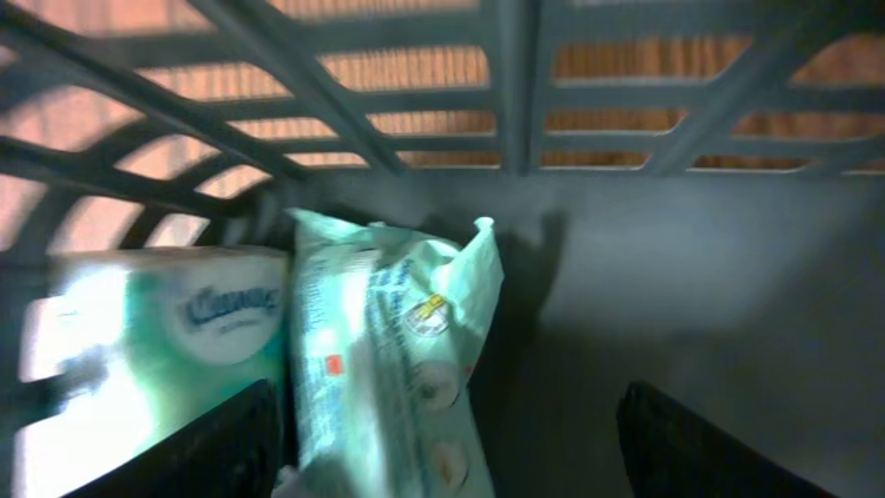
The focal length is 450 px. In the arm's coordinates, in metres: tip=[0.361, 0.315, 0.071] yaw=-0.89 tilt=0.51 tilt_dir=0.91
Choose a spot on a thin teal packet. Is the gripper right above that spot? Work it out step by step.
Thin teal packet: at (394, 296)
Going straight down, the gripper lands at: (443, 401)
Gap right in the image ≈ -0.011 m
Gap up in the image ≈ 0.023 m
Image right, in the arm's axes = (cos(yaw), sin(yaw)) = (cos(-0.89), sin(-0.89)) = (0.629, -0.777)
Image up, in the arm's axes = (-sin(yaw), cos(yaw)) = (0.777, 0.629)
Move = gap right × image right + gap up × image up = -0.011 × (0.629, -0.777) + 0.023 × (0.777, 0.629) = (0.011, 0.023) m
Goal = tip + move = (0.361, 0.315) + (0.011, 0.023) = (0.372, 0.338) m
Length of the move = √(0.011² + 0.023²) = 0.025 m
Lined up (within 0.02 m)? 0.025 ≥ 0.02, so no
